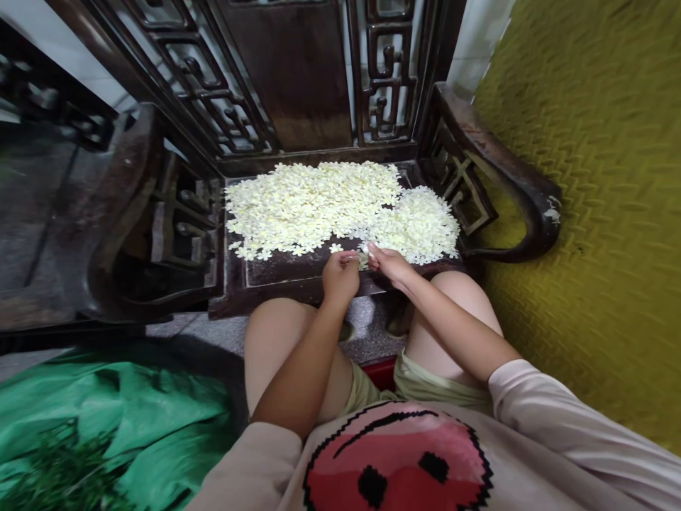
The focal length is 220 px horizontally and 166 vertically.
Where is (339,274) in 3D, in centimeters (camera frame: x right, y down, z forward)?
(0.0, 3.8, 33.4)

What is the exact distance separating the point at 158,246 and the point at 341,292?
1.050ft

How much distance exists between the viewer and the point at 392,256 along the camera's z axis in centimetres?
36.4

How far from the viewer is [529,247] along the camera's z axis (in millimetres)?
295

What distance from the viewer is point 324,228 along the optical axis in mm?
541

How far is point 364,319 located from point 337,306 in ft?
1.746

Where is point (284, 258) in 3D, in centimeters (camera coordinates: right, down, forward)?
(-13.1, 1.0, 55.6)

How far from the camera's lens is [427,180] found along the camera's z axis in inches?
23.00

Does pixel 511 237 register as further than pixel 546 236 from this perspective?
Yes

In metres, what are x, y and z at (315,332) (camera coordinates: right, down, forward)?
(-0.031, 0.132, 0.296)

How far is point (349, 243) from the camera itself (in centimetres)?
55.0

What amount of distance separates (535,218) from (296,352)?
0.397 m

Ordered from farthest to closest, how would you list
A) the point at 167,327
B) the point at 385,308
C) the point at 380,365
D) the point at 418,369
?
1. the point at 167,327
2. the point at 385,308
3. the point at 380,365
4. the point at 418,369

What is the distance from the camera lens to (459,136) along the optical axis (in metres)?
0.399

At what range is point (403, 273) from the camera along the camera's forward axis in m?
0.340

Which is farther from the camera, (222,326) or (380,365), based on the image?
(222,326)

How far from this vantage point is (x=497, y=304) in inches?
18.59

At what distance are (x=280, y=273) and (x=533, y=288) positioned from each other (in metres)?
0.515

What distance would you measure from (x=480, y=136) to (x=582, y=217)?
25.8 centimetres

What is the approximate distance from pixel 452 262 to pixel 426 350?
26.9cm

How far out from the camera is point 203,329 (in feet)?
2.824

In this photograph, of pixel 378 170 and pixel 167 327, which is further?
pixel 167 327

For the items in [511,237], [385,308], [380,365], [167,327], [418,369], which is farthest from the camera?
[167,327]
